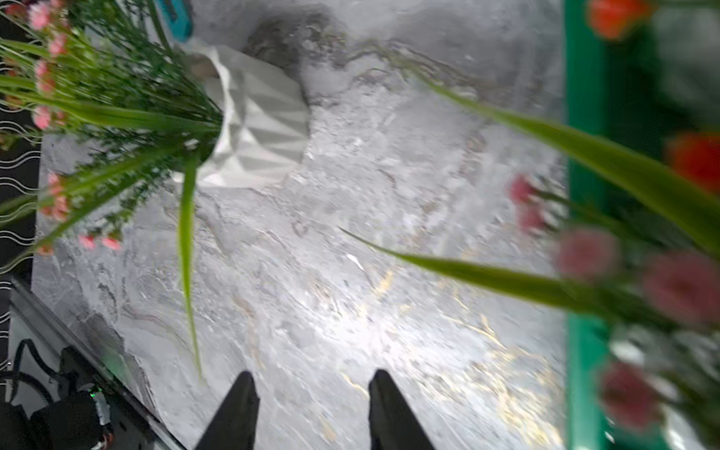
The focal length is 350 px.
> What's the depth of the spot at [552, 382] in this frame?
20.7 cm
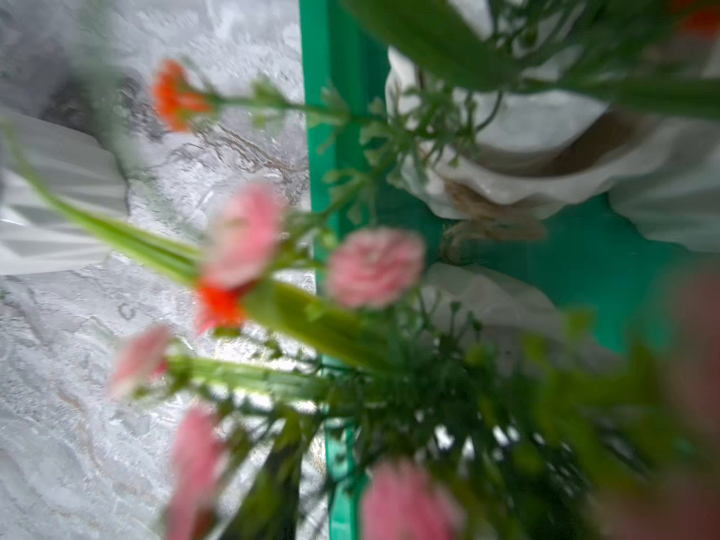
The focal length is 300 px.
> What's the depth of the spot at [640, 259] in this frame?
15.9 cm
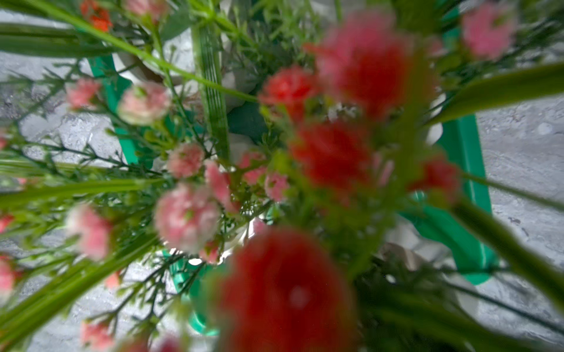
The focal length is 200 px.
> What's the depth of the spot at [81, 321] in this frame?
26.7 cm
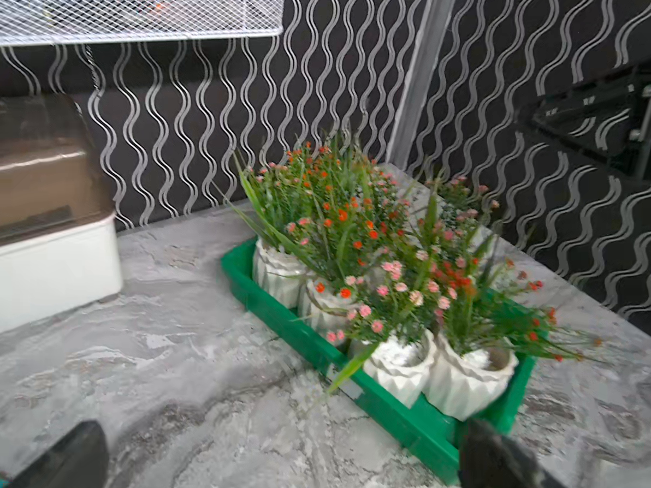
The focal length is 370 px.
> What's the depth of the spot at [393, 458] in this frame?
40.3 cm
